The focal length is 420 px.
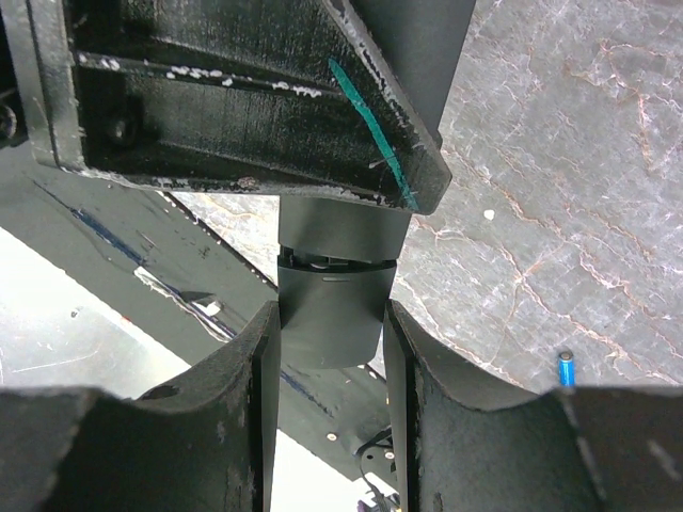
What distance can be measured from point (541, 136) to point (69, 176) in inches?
12.34

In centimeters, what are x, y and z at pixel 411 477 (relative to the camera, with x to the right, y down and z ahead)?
(1.5, 4.7, 8.7)

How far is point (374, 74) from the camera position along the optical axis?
0.269 feet

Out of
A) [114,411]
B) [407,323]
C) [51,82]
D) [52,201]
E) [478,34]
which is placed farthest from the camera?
[52,201]

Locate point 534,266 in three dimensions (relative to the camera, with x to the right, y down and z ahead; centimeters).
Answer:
(13.6, 0.7, 29.0)

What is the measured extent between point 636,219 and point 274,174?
270mm

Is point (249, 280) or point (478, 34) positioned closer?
point (478, 34)

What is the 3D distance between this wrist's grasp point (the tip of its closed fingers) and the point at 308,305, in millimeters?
12

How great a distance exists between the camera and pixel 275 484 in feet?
1.389

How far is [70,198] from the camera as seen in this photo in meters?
0.297

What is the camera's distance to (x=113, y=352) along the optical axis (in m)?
0.362

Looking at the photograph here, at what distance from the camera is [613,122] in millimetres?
243

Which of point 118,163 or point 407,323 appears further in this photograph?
point 407,323

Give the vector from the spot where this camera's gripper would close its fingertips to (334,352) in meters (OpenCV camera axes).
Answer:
(0.000, 0.017, 0.003)

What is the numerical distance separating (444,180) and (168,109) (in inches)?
2.50

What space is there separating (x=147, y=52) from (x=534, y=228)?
0.262 m

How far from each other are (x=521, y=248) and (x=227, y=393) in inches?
10.18

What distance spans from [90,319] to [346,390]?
22.4 centimetres

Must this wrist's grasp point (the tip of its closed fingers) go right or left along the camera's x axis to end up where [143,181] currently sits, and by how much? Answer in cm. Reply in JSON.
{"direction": "left", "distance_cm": 3.7}

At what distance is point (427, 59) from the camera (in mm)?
89

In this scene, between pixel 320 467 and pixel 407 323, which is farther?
pixel 320 467

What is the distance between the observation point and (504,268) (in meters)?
0.293

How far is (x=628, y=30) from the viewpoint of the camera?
0.725ft

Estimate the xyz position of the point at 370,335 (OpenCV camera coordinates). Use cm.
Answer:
(1.1, 2.9, 15.4)

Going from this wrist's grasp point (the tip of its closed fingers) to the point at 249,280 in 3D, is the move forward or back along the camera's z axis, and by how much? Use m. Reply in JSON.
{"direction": "forward", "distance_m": 0.167}

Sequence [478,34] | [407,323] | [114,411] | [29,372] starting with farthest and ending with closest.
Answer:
[29,372], [478,34], [407,323], [114,411]

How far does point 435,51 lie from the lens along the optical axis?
0.290ft
